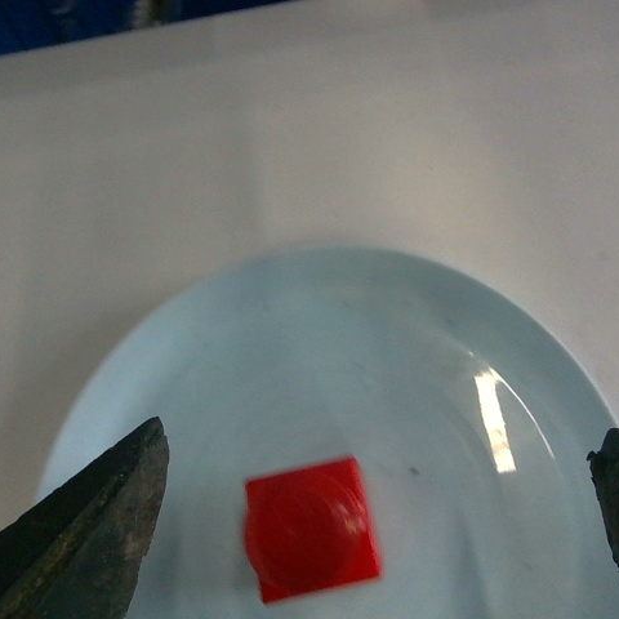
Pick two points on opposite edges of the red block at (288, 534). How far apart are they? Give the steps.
Real size ~ 3.1 cm
Edge pixels: (243, 545), (370, 515)
Size in the image = sqrt((370 - 243)**2 + (545 - 515)**2) = 130 px
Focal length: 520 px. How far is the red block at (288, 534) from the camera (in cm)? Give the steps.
Depth = focal length * real size / size in the image = 520 * 3.1 / 130 = 12.4 cm
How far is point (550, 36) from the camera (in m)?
0.248
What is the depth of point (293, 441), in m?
0.179
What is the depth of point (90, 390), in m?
0.177
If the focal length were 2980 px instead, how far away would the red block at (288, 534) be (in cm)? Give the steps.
Depth = focal length * real size / size in the image = 2980 * 3.1 / 130 = 71.1 cm
